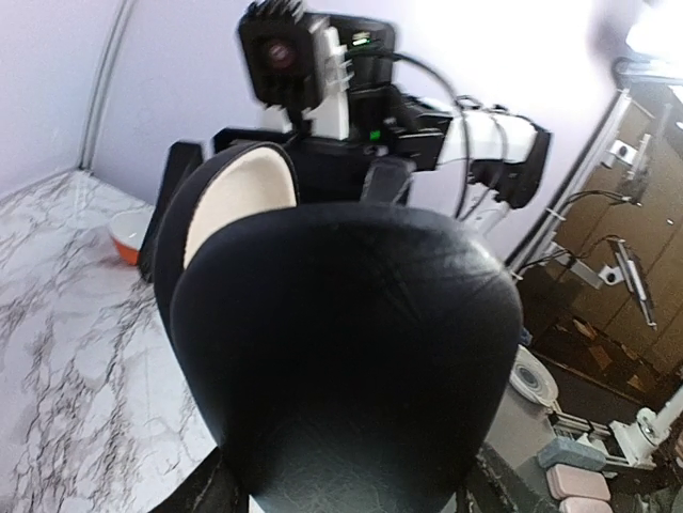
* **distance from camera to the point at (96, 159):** 0.705m
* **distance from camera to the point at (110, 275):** 0.467m
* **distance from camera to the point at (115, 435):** 0.293m
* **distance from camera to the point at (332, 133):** 0.203m
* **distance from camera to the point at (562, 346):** 3.012m
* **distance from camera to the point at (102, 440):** 0.279m
